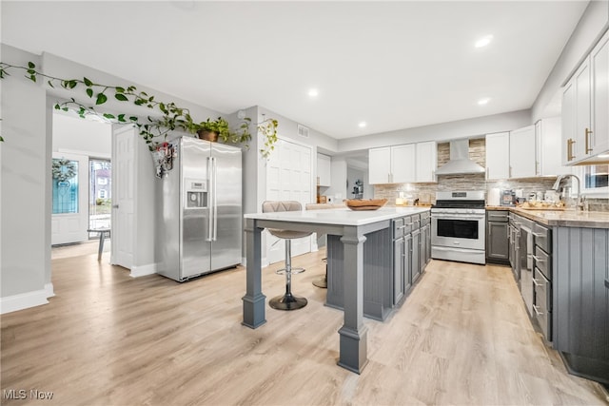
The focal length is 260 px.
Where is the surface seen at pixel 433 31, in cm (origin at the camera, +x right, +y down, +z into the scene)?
(112, -149, 223)

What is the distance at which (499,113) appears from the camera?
4.32m

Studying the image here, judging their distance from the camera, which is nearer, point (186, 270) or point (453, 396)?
point (453, 396)

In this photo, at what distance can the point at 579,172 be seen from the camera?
3.04 metres

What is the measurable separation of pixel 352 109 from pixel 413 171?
1880 mm

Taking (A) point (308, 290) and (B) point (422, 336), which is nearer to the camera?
(B) point (422, 336)

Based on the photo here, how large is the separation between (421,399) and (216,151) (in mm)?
3401

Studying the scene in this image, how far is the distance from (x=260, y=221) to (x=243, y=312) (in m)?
0.85

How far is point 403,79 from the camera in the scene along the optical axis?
3.13 metres

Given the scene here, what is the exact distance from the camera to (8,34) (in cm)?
226

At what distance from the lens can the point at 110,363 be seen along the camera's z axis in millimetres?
1629

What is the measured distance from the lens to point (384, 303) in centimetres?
224

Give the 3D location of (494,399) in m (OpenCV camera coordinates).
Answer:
(0.97, 1.01, 1.32)

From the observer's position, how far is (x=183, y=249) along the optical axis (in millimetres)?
3262

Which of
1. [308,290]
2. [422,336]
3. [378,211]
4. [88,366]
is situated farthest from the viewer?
[308,290]

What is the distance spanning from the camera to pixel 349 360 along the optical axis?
1.57 metres

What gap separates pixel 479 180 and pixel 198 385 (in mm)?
5211

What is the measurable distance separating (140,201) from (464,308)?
410cm

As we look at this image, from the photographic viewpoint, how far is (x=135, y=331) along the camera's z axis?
80.1 inches

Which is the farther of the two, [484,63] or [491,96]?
[491,96]

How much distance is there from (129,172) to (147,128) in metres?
0.67

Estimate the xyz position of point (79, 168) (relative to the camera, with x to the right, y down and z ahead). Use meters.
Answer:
(-5.32, -0.81, 6.09)

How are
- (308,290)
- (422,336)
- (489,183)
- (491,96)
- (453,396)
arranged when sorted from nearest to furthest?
(453,396) → (422,336) → (308,290) → (491,96) → (489,183)
